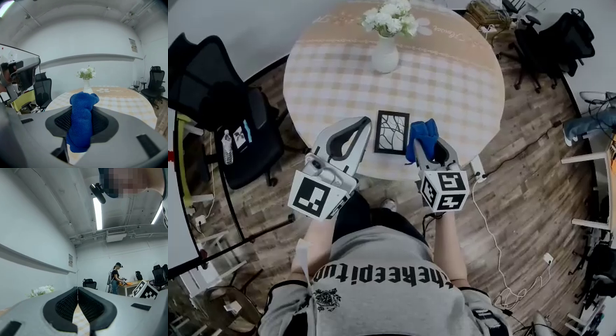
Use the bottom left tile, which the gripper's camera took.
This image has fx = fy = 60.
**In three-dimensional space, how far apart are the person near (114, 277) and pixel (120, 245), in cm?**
About 184.1cm.

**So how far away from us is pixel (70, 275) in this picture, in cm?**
I'd estimate 246.7cm.

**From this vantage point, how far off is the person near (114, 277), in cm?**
It's about 207.0cm away.

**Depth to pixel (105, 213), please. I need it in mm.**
Maybe 2266mm.

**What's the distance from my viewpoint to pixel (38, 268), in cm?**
The depth is 114.3cm.

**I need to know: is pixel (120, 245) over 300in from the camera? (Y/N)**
N

